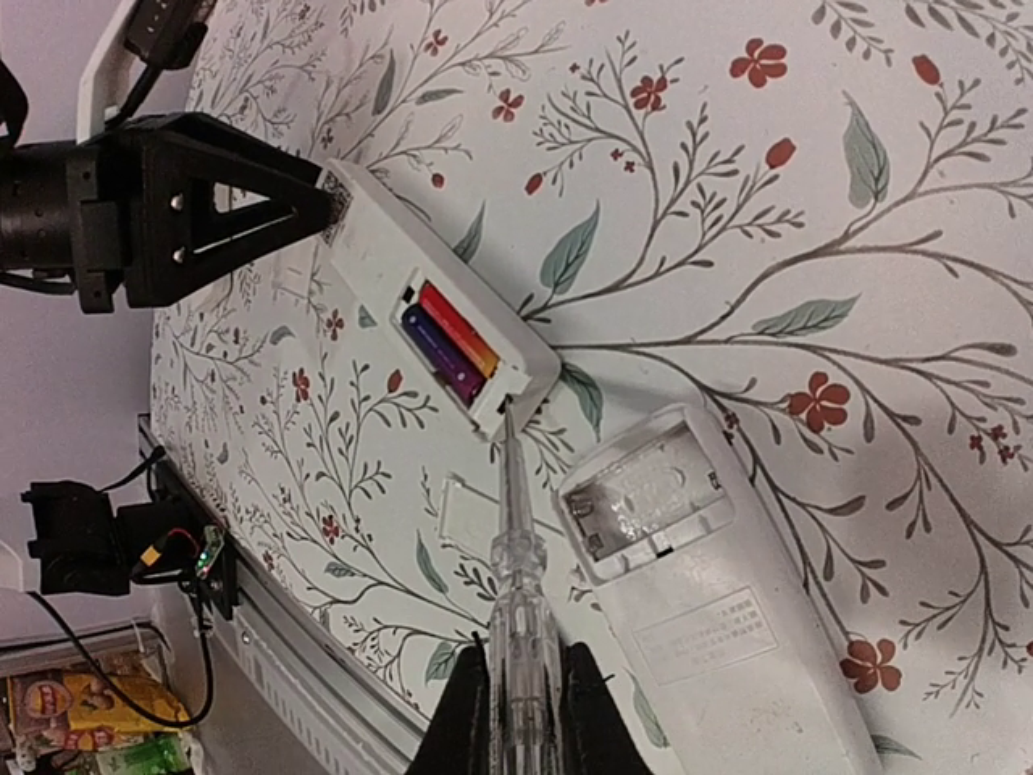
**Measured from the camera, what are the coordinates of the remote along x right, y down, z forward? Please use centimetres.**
-5.3, -5.3, 19.9

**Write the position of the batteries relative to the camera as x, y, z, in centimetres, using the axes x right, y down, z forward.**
-2.1, -1.5, 17.7

